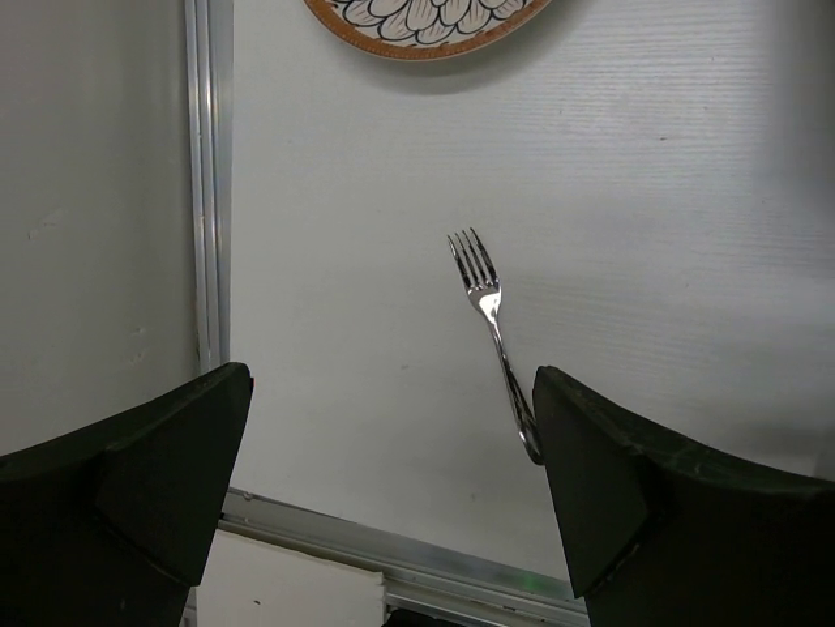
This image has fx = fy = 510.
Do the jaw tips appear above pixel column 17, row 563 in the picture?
yep
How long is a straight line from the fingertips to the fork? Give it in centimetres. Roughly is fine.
21 cm
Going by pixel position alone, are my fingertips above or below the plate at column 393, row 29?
below
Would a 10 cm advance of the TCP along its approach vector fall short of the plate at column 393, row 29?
yep
